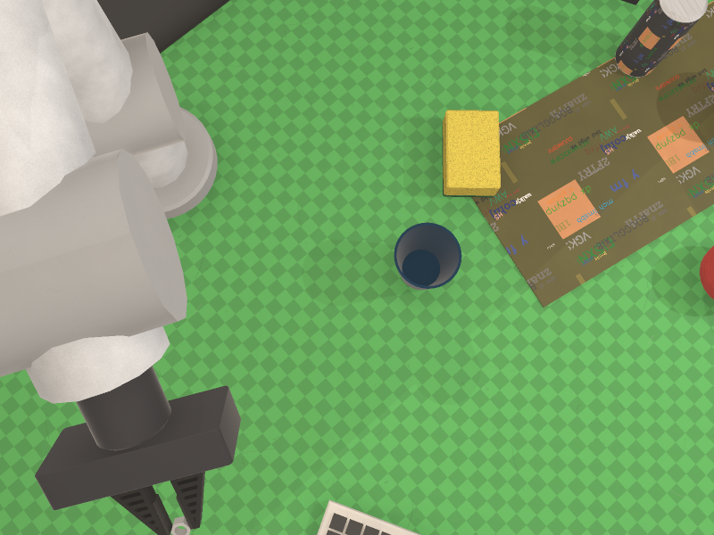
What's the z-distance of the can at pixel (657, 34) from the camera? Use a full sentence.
The depth at the can at pixel (657, 34) is 75.3 centimetres.
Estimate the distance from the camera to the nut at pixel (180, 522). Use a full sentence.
Along the camera's viewing axis, the nut at pixel (180, 522) is 46.1 centimetres out.
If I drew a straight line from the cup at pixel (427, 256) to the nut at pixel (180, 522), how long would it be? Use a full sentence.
The vector from the cup at pixel (427, 256) to the nut at pixel (180, 522) has a length of 44.3 centimetres.
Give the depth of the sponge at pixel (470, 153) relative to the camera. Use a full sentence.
The depth at the sponge at pixel (470, 153) is 78.6 centimetres.
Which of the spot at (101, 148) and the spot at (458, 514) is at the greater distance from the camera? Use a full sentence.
Looking at the spot at (101, 148) and the spot at (458, 514), the one further back is the spot at (458, 514).
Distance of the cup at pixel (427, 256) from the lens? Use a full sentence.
From where the picture was taken, the cup at pixel (427, 256) is about 80.0 centimetres away.
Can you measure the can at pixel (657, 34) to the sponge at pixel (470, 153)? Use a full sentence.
The straight-line distance between the can at pixel (657, 34) and the sponge at pixel (470, 153) is 24.8 centimetres.
